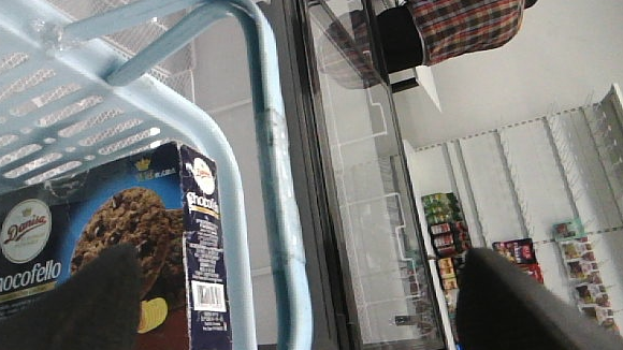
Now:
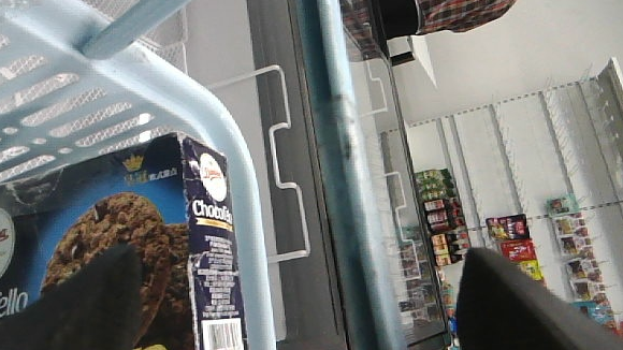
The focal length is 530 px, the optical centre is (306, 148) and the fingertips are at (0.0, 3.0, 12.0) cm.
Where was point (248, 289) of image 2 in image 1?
[231, 264]
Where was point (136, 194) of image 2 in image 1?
[145, 188]
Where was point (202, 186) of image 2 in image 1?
[194, 181]
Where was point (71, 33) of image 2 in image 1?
[99, 67]
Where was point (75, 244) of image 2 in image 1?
[98, 226]
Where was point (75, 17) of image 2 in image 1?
[102, 56]
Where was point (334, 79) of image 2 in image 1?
[266, 98]
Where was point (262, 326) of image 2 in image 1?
[242, 296]
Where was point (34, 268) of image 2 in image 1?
[66, 244]
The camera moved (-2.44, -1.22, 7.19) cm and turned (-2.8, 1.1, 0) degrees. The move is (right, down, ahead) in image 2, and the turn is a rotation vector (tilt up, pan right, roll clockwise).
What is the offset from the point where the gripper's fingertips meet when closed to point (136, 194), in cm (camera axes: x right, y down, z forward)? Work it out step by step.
In image 1: (145, 188)
Lens distortion: small
With the camera's turn undone = (145, 188) rotated by (2.8, -1.1, 0) degrees = (134, 162)
Disparity in y = 162 - 194 = -32 px
Pixels from centre = 162 - 148 = 14 px
Depth = (focal length * move down - pixels from centre * move ahead) / disparity = (530 * (-1.22) - 14 * 7.19) / (-32) = (-646.6 - 100.66) / (-32) = -747.26 / (-32) = 23.4 cm
Right of the camera = (x - centre x) * depth / focal length = (136 - 306) * 23.4 / 530 = -7.5 cm
Down from the camera = (y - centre y) * depth / focal length = (194 - 148) * 23.4 / 530 = 2.0 cm
From the fingertips = (right, down, depth) - fingertips = (-7.5, 2.0, 23.4) - (0.0, 3.0, 12.0) = (-7.5, -1.0, 11.4) cm
Is that point where the fingertips would close? no
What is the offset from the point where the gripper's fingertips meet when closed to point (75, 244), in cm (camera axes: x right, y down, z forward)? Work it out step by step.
In image 1: (98, 226)
Lens distortion: small
With the camera's turn undone = (98, 226) rotated by (2.8, -1.1, 0) degrees = (87, 200)
Disparity in y = 200 - 244 = -44 px
Pixels from centre = 200 - 148 = 52 px
Depth = (focal length * move down - pixels from centre * move ahead) / disparity = (530 * (-1.22) - 52 * 7.19) / (-44) = (-646.6 - 373.88) / (-44) = -1020.48 / (-44) = 23.2 cm
Right of the camera ~ -10.0 cm
Down from the camera ~ 4.1 cm
From the fingertips = (right, down, depth) - fingertips = (-10.0, 4.1, 23.2) - (0.0, 3.0, 12.0) = (-10.0, 1.1, 11.2) cm
Is that point where the fingertips would close? no
